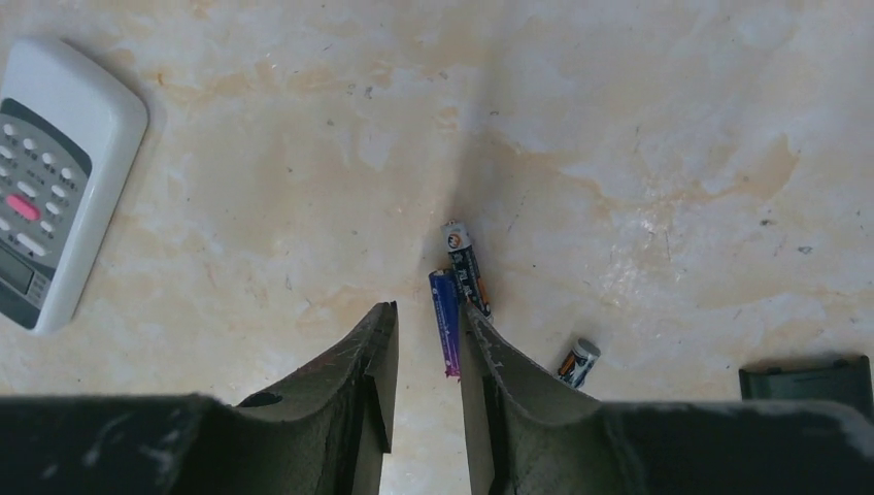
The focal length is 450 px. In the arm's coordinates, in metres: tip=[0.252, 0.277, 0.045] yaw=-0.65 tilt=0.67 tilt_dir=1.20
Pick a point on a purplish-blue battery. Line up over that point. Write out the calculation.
Purplish-blue battery: pixel (445, 325)
Going straight down, the gripper lands at: (438, 291)
Gap right in the image ≈ 0.003 m
Gap up in the image ≈ -0.014 m
Image right, in the arm's axes = (cos(yaw), sin(yaw)) = (cos(-0.65), sin(-0.65)) = (0.796, -0.605)
Image up, in the arm's axes = (-sin(yaw), cos(yaw)) = (0.605, 0.796)
Move = gap right × image right + gap up × image up = 0.003 × (0.796, -0.605) + (-0.014) × (0.605, 0.796) = (-0.006, -0.013) m
New position = tip + move = (0.252, 0.277) + (-0.006, -0.013) = (0.246, 0.264) m
Distance to move = √((-0.006)² + (-0.013)²) = 0.014 m
Lined up before the move (within 0.02 m)? 0.014 < 0.02, so yes
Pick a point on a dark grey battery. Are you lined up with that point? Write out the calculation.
Dark grey battery: pixel (466, 266)
Going straight down, the gripper lands at: (438, 291)
Gap right in the image ≈ 0.011 m
Gap up in the image ≈ 0.010 m
Image right, in the arm's axes = (cos(yaw), sin(yaw)) = (cos(-0.65), sin(-0.65)) = (0.796, -0.605)
Image up, in the arm's axes = (-sin(yaw), cos(yaw)) = (0.605, 0.796)
Move = gap right × image right + gap up × image up = 0.011 × (0.796, -0.605) + 0.010 × (0.605, 0.796) = (0.015, 0.001) m
New position = tip + move = (0.252, 0.277) + (0.015, 0.001) = (0.267, 0.278) m
Distance to move = √(0.015² + 0.001²) = 0.015 m
Lined up (within 0.02 m)? 0.015 < 0.02, so yes
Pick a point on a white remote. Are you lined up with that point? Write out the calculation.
White remote: pixel (64, 166)
Going straight down, the gripper lands at: (438, 291)
Gap right in the image ≈ -0.154 m
Gap up in the image ≈ 0.045 m
Image right, in the arm's axes = (cos(yaw), sin(yaw)) = (cos(-0.65), sin(-0.65)) = (0.796, -0.605)
Image up, in the arm's axes = (-sin(yaw), cos(yaw)) = (0.605, 0.796)
Move = gap right × image right + gap up × image up = -0.154 × (0.796, -0.605) + 0.045 × (0.605, 0.796) = (-0.095, 0.129) m
New position = tip + move = (0.252, 0.277) + (-0.095, 0.129) = (0.157, 0.406) m
Distance to move = √((-0.095)² + 0.129²) = 0.160 m
Lined up (within 0.02 m)? 0.160 ≥ 0.02, so no
